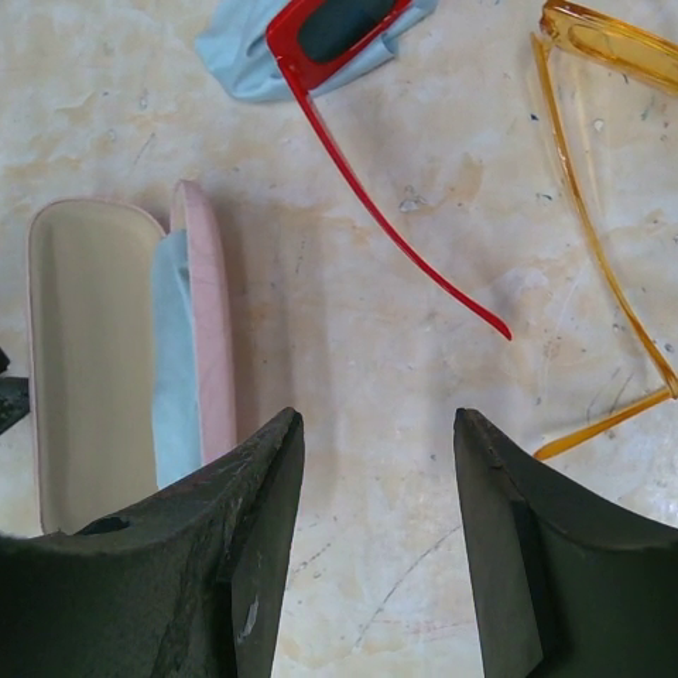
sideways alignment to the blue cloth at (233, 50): 72 millimetres left
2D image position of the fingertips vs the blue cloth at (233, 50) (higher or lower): lower
